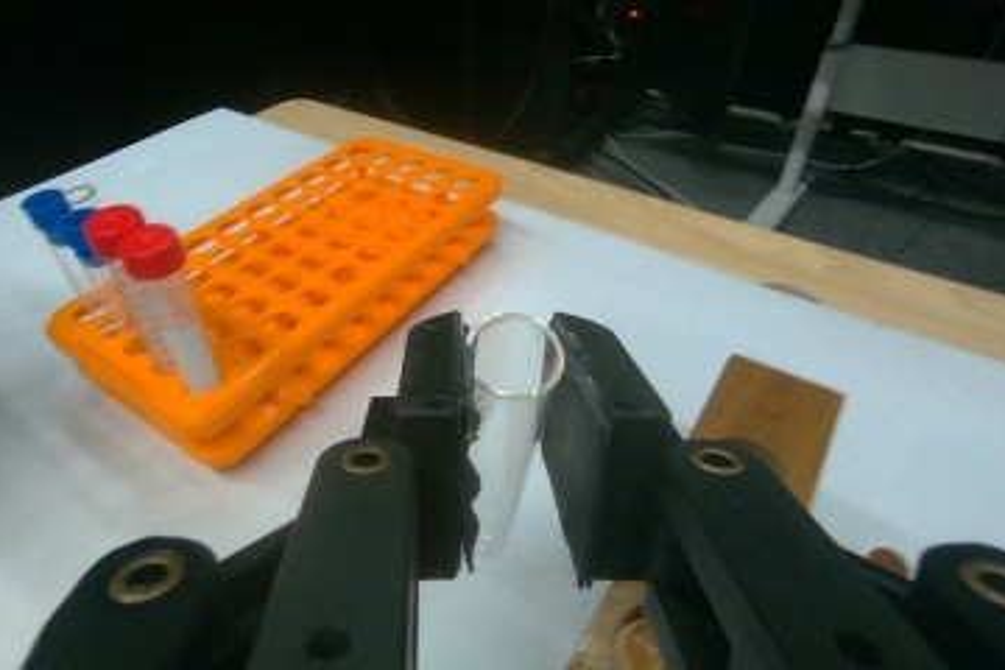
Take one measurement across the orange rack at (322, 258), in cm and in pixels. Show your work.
Real size ≈ 24.1 cm
Opposite edges: (120, 401), (498, 180)
Size in pixels = √((498 - 120)² + (401 - 180)²) = 438 px
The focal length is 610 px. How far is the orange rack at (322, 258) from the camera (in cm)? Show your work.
Distance from the camera = focal length · real size / size in pixels = 610 · 24.1 / 438 = 33.6 cm
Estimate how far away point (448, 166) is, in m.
0.39
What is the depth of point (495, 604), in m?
0.23
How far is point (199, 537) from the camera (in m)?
0.26
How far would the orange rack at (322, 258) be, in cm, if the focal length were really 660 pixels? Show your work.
Distance from the camera = focal length · real size / size in pixels = 660 · 24.1 / 438 = 36.3 cm
